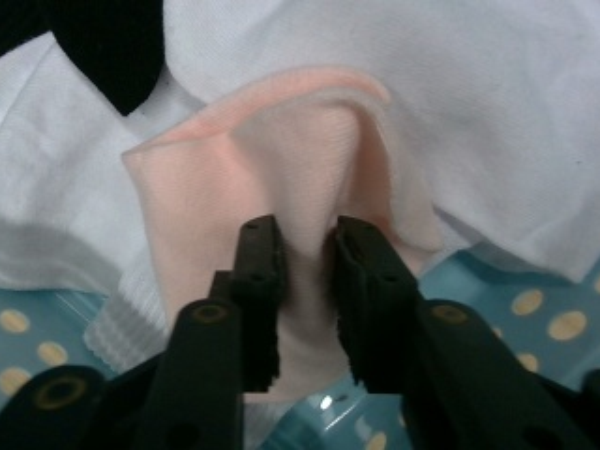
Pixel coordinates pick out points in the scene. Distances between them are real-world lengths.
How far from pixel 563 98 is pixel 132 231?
0.414 ft

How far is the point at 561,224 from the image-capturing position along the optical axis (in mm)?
110

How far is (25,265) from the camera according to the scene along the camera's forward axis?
0.120 m

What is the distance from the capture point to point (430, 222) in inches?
4.04

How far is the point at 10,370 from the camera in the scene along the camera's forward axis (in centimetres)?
10.2

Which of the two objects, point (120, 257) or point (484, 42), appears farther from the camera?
point (120, 257)

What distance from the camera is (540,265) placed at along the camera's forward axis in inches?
4.37

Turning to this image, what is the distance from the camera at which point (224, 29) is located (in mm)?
102

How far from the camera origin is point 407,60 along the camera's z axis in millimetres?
99

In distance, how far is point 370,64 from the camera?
99mm

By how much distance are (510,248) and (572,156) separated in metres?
0.028

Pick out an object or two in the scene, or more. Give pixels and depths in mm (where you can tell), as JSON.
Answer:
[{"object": "pale pink cloth", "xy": [250, 188]}, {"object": "white cloth", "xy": [484, 120], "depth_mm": 104}]

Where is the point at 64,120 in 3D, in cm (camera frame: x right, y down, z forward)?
(-7.1, -3.2, 11.8)

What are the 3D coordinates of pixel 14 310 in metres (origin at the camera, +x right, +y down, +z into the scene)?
(-0.088, 0.026, 0.118)

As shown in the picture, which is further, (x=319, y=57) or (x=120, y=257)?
(x=120, y=257)

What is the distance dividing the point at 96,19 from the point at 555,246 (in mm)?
136

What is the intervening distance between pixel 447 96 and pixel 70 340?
0.131 meters

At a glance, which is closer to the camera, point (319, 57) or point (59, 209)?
point (319, 57)
